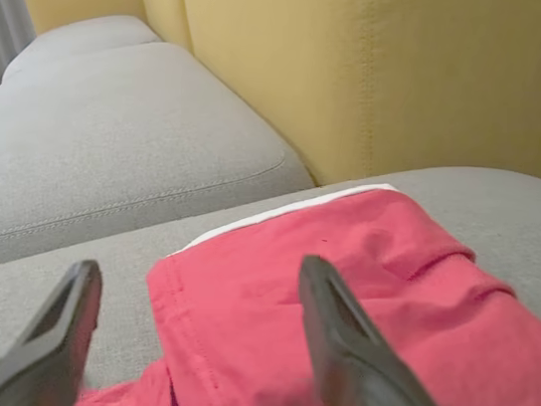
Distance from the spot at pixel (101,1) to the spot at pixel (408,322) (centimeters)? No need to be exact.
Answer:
268 centimetres
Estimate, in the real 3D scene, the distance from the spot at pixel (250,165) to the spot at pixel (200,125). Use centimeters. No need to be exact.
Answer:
12 centimetres
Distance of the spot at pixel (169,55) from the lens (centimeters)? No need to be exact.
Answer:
121 centimetres
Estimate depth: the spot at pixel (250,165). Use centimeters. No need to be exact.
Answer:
58 centimetres
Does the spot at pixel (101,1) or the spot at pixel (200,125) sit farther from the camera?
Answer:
the spot at pixel (101,1)
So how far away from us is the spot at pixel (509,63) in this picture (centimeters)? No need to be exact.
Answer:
54 centimetres
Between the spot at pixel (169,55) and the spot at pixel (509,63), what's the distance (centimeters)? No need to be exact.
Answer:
86 centimetres
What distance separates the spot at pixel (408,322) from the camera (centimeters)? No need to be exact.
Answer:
20 centimetres
